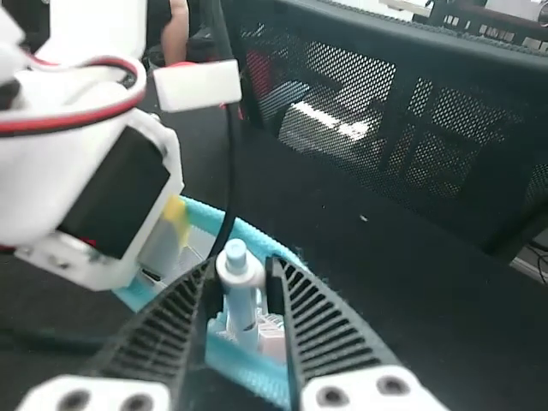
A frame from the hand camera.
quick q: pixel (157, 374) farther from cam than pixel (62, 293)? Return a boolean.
false
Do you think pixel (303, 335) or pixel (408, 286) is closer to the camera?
pixel (303, 335)
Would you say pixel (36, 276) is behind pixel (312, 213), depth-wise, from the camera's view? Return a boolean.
false
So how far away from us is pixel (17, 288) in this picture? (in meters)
0.294 meters
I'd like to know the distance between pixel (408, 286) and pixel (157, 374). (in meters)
0.281 meters
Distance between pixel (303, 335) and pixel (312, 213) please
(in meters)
0.283 meters
